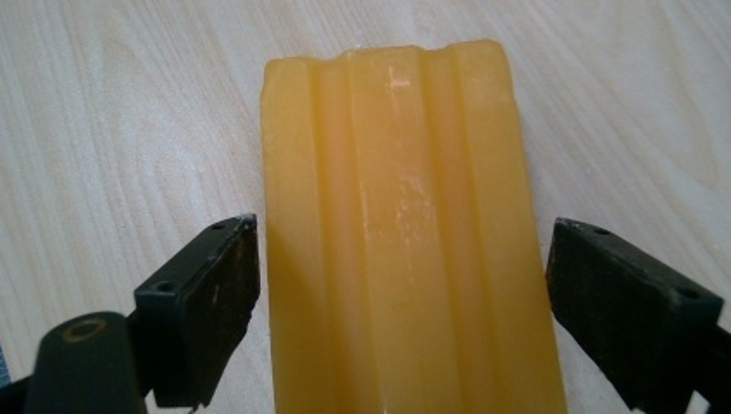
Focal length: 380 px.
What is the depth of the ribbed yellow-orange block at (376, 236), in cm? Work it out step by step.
Actual span ~ 7.2 cm
Opposite edges: (267, 243), (534, 226)
Apparent span = sqrt((534 - 267)**2 + (243 - 226)**2) = 268 px
Distance from the camera = focal length * actual span / apparent span = 380 * 7.2 / 268 = 10.2 cm
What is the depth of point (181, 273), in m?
0.066
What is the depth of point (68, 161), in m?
0.135
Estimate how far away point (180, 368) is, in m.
0.063
